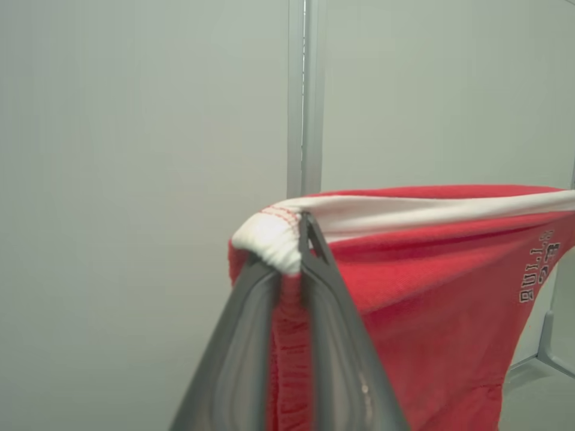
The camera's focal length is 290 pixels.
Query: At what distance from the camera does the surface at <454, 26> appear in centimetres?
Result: around 60.3 centimetres
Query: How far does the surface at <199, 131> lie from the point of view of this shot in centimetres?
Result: around 44.4 centimetres
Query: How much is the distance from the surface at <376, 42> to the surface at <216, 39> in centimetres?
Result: around 30.2 centimetres
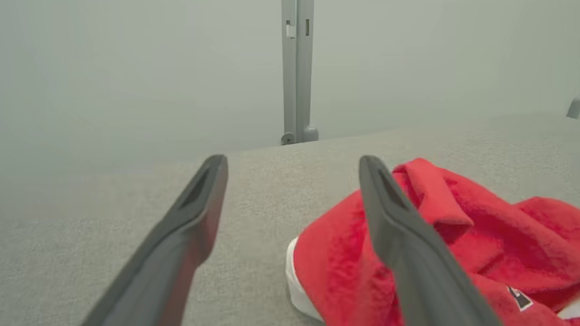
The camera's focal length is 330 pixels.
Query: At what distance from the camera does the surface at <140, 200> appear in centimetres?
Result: around 34.7 centimetres
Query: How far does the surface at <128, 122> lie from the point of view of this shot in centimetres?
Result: around 68.1 centimetres
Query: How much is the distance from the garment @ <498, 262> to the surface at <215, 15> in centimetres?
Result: around 61.8 centimetres
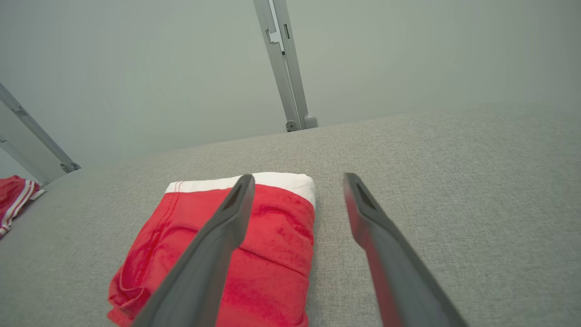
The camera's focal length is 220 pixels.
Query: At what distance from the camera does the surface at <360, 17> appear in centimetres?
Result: around 54.3 centimetres
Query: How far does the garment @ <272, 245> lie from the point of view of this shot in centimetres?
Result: around 16.6 centimetres
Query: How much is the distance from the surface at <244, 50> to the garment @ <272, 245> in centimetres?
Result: around 58.7 centimetres
